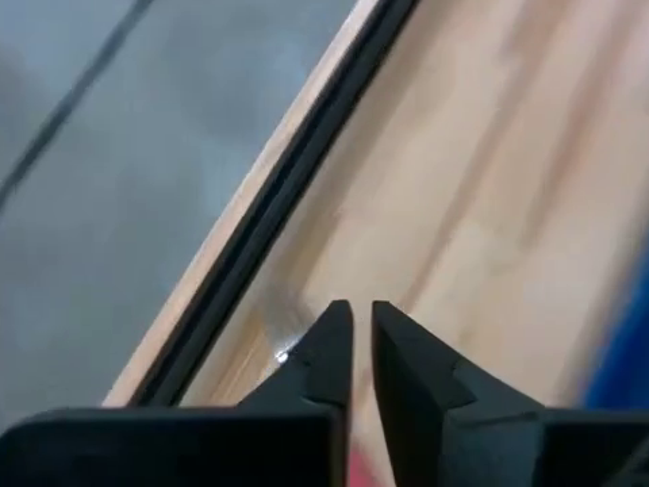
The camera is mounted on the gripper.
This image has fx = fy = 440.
Input: Has the spot at <469, 279> got more than 0.56 m of space between it and the camera? Return a boolean.
Output: False
Input: As seen in the photo, which lies farther from the camera: the spot at <30, 156> or the spot at <623, 161>?
Output: The spot at <30, 156>
Input: The spot at <460, 217> is how far from the camera? Measure in m.
Output: 0.254 m
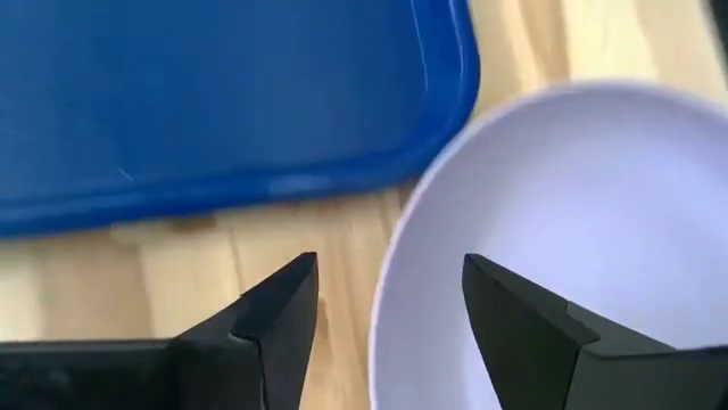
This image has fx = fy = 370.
Input: Has the spot at <403, 103> got more than 0.3 m of space between it and the camera? Return a boolean.
Output: False
Input: As seen in the photo, which lies farther from the camera: the spot at <120, 308> or the spot at <532, 263>?
Output: The spot at <532, 263>
Input: The spot at <625, 390> is how far from the camera? Measure in m.
Output: 0.049 m
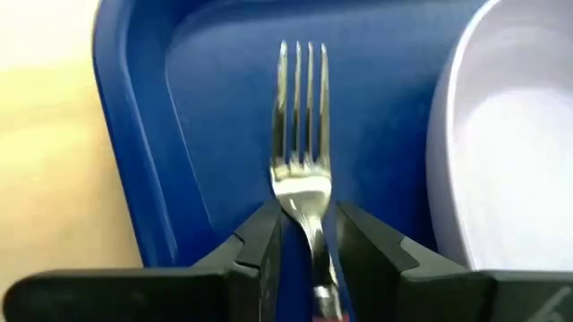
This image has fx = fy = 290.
Input: Has the spot at <229, 120> got more than 0.05 m of space between it and the camera? Return a boolean.
Output: True
Input: The spot at <83, 76> is how far from the camera? Measure in m.
Output: 0.112 m
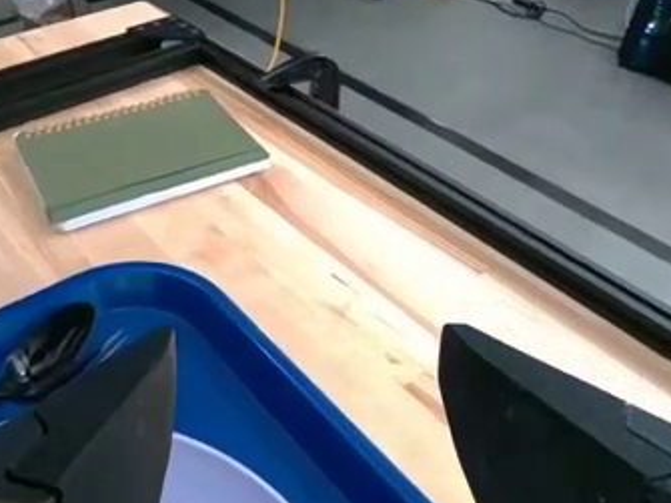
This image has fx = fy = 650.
Input: Has the spot at <651, 191> got more than 1 m of space between it and the camera? Return a boolean.
Output: True
Input: The spot at <403, 35> is how far from the camera? Measure in m.
Output: 2.614 m
